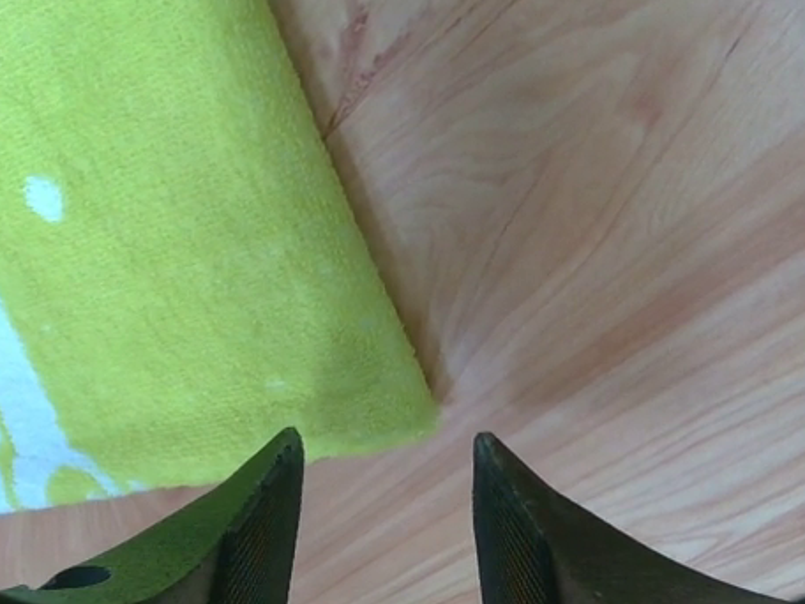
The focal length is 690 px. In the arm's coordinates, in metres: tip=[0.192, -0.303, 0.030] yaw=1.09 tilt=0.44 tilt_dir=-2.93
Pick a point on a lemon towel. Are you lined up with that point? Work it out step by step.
Lemon towel: pixel (94, 274)
Going straight down, the gripper lands at: (395, 435)
Error right in the picture: about -0.070 m
Error up in the picture: about 0.031 m
Picture right, in the arm's axes = (cos(yaw), sin(yaw)) = (cos(1.09), sin(1.09)) = (0.462, 0.887)
Picture up, in the arm's axes = (-sin(yaw), cos(yaw)) = (-0.887, 0.462)
Move = error right * picture right + error up * picture up = -0.070 * (0.462, 0.887) + 0.031 * (-0.887, 0.462) = (-0.060, -0.048) m
Target = tip + move = (0.192, -0.303) + (-0.060, -0.048) = (0.132, -0.351) m
Distance to move = sqrt((-0.060)^2 + (-0.048)^2) = 0.077 m
Lined up (within 0.02 m)? 0.077 >= 0.02, so no
